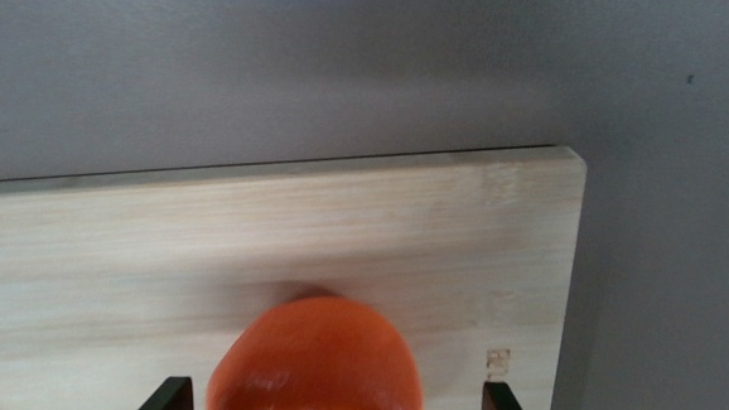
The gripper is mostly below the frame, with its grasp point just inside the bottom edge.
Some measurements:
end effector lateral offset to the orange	5 mm to the left
